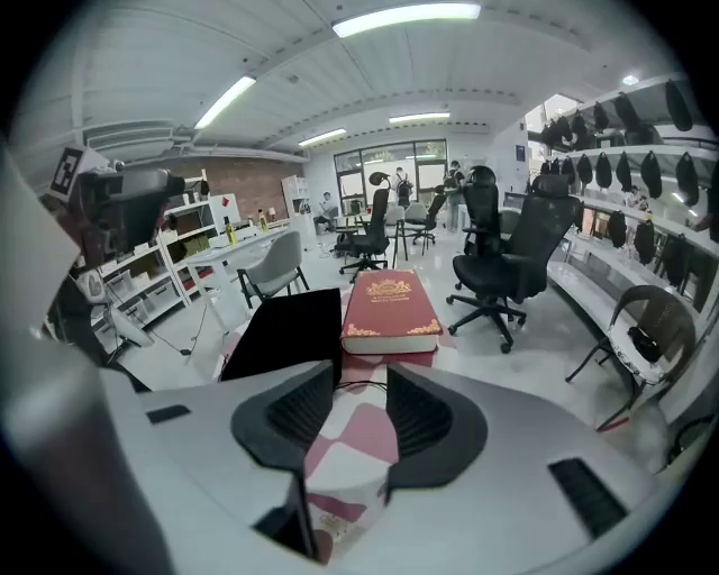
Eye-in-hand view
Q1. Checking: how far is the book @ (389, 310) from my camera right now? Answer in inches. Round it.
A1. 13in

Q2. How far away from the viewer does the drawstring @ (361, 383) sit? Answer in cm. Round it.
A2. 24cm

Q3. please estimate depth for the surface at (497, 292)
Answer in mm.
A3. 772mm

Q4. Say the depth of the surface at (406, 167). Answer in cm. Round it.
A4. 388cm

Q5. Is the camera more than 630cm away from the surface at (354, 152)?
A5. nope

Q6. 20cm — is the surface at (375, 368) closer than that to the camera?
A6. nope

